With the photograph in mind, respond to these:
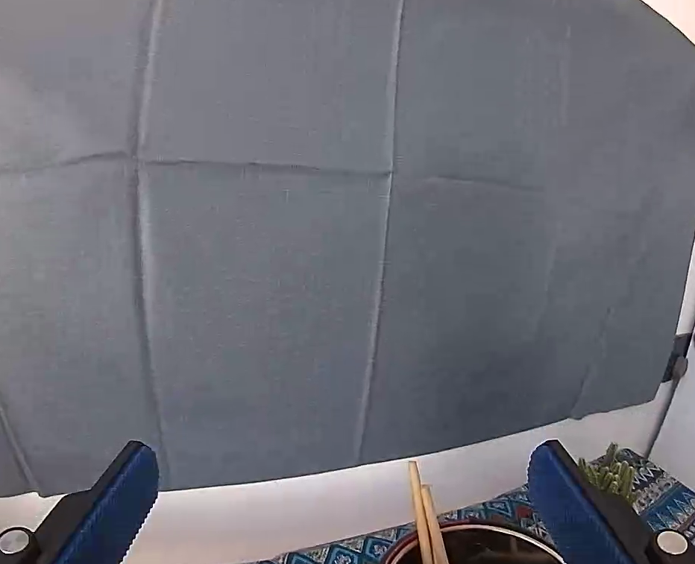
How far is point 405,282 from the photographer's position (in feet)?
1.385

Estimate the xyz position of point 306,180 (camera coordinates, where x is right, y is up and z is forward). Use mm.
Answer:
(-32, 82, 365)

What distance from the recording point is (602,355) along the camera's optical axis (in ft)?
1.906

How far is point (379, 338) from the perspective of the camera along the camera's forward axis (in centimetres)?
42.9

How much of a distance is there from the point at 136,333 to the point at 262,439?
16.0 centimetres

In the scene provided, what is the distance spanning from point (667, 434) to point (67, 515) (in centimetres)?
97.2

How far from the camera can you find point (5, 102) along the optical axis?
0.259 metres

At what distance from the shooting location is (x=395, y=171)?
39.0 cm

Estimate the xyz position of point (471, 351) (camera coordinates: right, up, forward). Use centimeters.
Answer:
(13.3, -7.3, 47.7)

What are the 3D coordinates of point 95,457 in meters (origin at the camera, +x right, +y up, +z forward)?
(-0.235, -0.160, 0.359)

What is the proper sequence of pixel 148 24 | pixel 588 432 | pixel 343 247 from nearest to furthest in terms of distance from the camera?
pixel 148 24
pixel 343 247
pixel 588 432

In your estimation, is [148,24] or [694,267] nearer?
[148,24]

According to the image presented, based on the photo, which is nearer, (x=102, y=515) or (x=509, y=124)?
(x=102, y=515)

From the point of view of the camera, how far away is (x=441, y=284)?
0.437 metres

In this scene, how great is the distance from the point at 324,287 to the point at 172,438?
19.6 cm

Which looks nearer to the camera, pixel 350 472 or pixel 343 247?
pixel 343 247

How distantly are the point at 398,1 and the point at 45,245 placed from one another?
1.160ft

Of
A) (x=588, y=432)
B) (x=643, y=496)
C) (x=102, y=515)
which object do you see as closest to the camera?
(x=102, y=515)

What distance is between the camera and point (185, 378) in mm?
371

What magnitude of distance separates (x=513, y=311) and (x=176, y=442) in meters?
0.373

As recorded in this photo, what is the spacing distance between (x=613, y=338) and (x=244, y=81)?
0.573 m

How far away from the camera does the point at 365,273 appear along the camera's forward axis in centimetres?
40.5

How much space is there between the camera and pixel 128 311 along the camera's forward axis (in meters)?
0.338
